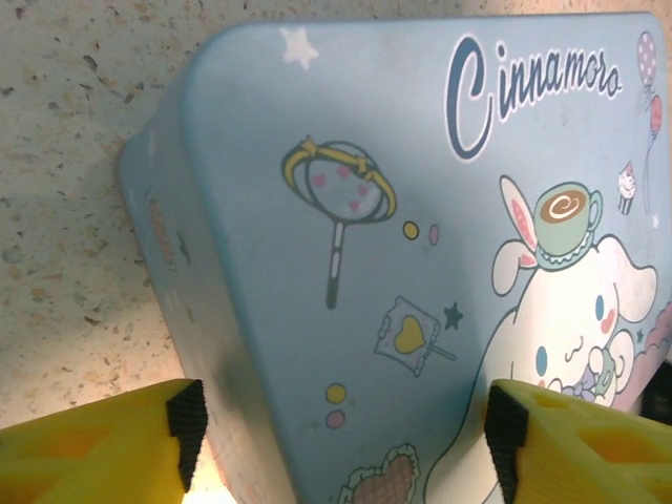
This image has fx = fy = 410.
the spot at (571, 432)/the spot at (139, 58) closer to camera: The spot at (571, 432).
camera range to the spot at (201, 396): 9.3cm.
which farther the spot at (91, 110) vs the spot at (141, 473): The spot at (91, 110).
